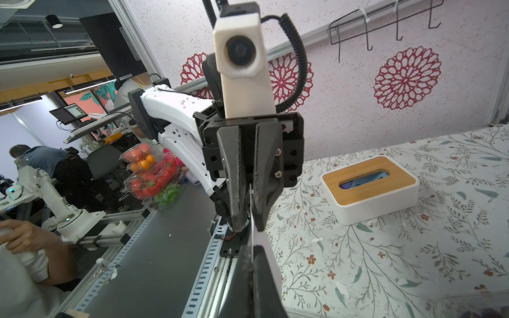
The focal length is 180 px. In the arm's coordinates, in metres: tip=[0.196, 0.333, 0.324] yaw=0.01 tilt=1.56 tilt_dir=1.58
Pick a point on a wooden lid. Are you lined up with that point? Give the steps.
Wooden lid: pixel (400, 179)
Going straight down, the gripper lands: below the image
Error right in the image ≈ 0.270 m
Error up in the image ≈ 0.273 m
Image right, in the arm's axes = (cos(yaw), sin(yaw)) = (cos(0.01), sin(0.01)) = (1.000, 0.010)
Image up, in the arm's axes = (-sin(yaw), cos(yaw)) = (-0.010, 1.000)
Move = error right × image right + error up × image up = 0.270 × (1.000, 0.010) + 0.273 × (-0.010, 1.000) = (0.267, 0.276) m
Goal = tip + move = (0.196, 0.333) + (0.267, 0.276) = (0.463, 0.609) m
Length of the move = √(0.267² + 0.276²) = 0.384 m
Lined up (within 0.02 m)? 0.384 ≥ 0.02, so no
